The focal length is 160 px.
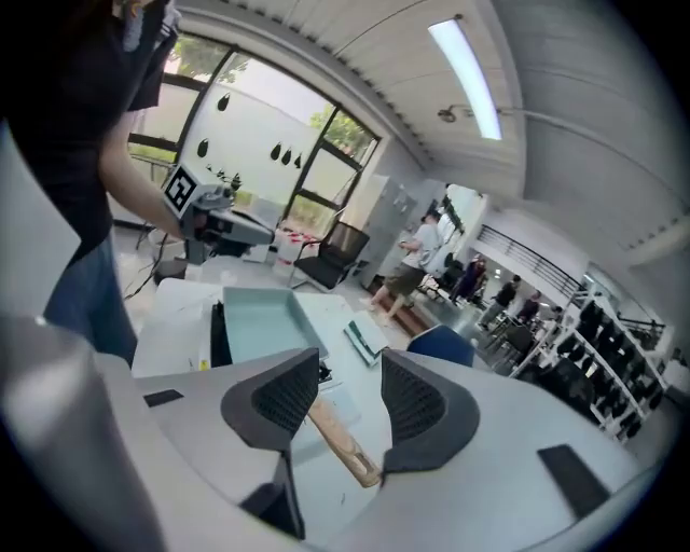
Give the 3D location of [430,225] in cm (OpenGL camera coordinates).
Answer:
(99.0, 53.5, -176.5)

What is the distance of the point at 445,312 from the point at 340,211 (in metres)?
3.16

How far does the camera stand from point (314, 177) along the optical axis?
244.5 centimetres

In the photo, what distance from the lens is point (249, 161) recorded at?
1.86m

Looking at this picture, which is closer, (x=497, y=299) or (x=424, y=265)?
(x=424, y=265)

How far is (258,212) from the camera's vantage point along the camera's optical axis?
1813 mm

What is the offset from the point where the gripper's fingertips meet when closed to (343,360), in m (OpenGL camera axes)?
(-0.002, -0.208, -0.337)

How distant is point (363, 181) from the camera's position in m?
2.64

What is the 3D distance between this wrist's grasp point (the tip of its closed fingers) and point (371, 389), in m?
0.39

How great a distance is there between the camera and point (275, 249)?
2460 mm

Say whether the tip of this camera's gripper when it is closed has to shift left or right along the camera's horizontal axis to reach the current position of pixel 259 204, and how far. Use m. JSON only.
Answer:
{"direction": "left", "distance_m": 1.043}

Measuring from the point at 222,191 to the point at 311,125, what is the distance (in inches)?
107.31

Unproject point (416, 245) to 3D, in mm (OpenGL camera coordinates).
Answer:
(801, 298, -1769)

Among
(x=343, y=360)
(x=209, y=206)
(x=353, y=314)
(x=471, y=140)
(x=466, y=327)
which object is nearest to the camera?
(x=209, y=206)

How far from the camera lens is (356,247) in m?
1.85

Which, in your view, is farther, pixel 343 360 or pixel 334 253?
pixel 334 253

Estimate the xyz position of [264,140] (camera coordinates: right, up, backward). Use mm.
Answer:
(-1154, 1848, -1805)

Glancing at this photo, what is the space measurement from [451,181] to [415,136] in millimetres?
1079

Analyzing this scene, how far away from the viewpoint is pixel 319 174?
245.9 cm

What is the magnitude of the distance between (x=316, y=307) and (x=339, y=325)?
0.357 feet

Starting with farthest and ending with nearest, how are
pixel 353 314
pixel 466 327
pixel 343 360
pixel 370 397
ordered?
pixel 466 327 > pixel 353 314 > pixel 343 360 > pixel 370 397

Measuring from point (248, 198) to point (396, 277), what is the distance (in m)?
2.40

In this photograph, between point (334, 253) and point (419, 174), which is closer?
point (334, 253)

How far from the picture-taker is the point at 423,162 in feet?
9.10

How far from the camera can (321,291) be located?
2.26 meters

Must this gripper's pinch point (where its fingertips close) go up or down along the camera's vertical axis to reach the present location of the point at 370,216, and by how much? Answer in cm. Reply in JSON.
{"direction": "up", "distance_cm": 89.3}

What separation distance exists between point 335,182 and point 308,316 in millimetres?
2739
